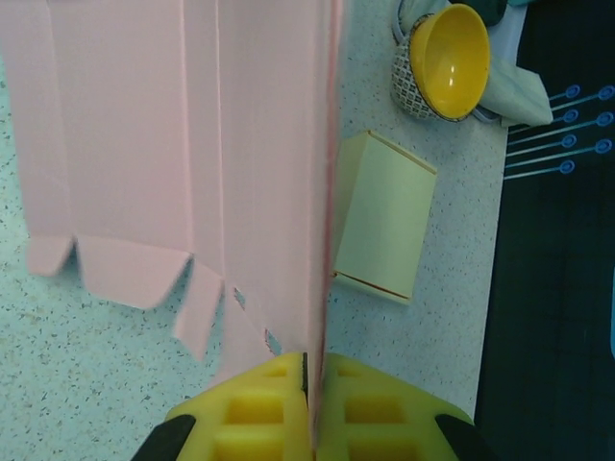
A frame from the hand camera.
Query: What depth does the camera see the spot at (180,313) at? In metres, please. Answer in JSON.
Result: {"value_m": 0.310}
Query: which is deeper the spot at (400,181) or the spot at (430,416)
Answer in JSON.
Result: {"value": "spot at (400,181)"}
Query: What depth does the camera see the spot at (399,23) at? In metres, please. Answer in JSON.
Result: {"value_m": 0.441}
Query: From the camera, how far is the spot at (136,194)? In metres, please. Answer in JSON.
Result: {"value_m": 0.227}
